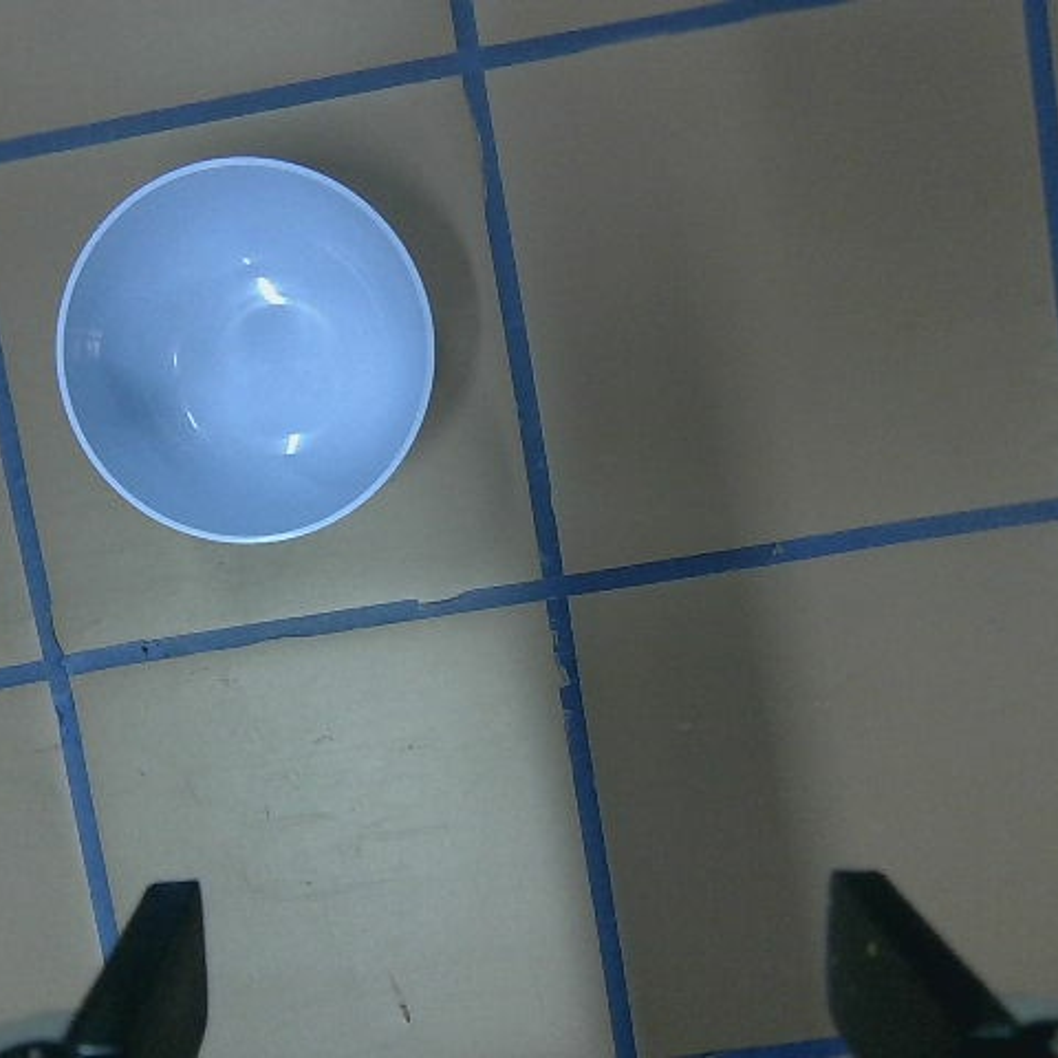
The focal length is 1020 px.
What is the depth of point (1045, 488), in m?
0.46
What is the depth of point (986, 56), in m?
0.44
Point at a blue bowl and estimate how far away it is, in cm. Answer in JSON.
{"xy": [243, 331], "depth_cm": 45.7}
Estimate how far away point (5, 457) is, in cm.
48.2
